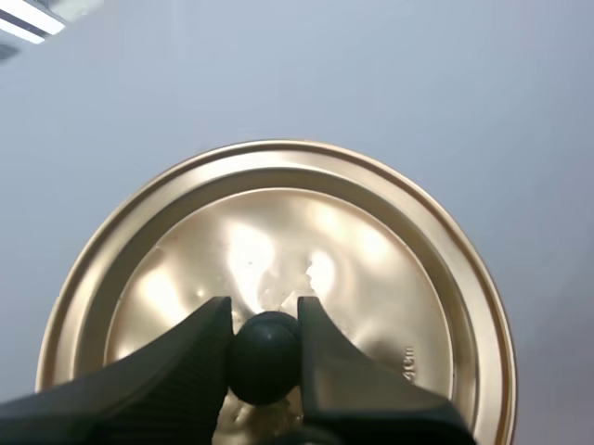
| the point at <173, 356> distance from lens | 7.9 cm. |
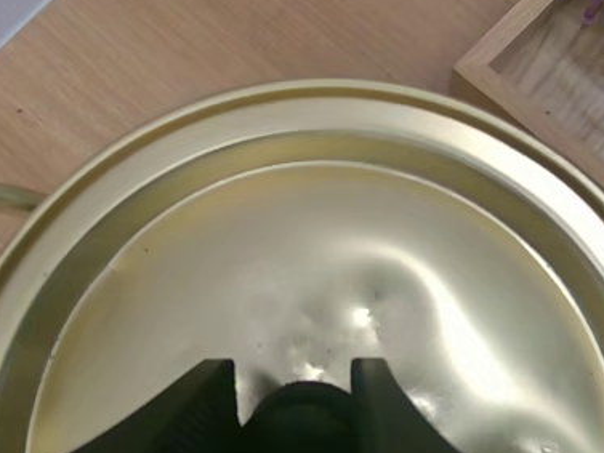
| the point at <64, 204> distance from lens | 15.6 cm. |
